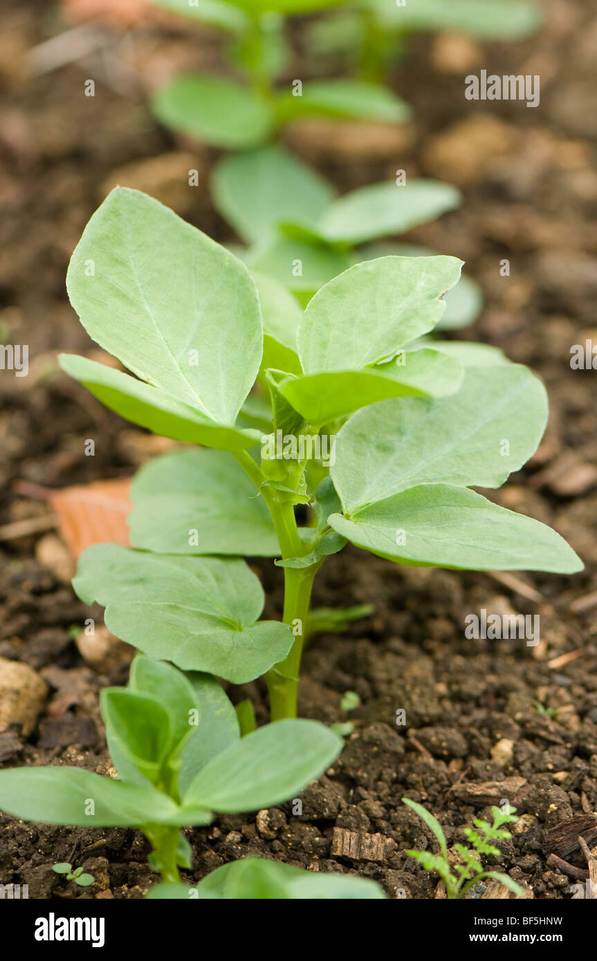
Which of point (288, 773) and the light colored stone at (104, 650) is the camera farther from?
light colored stone at (104, 650)
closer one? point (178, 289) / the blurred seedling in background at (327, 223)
point (178, 289)
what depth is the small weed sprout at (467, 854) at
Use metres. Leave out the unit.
0.339
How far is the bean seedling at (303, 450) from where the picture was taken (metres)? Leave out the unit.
0.341
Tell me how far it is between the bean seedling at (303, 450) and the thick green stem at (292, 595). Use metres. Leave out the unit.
0.039
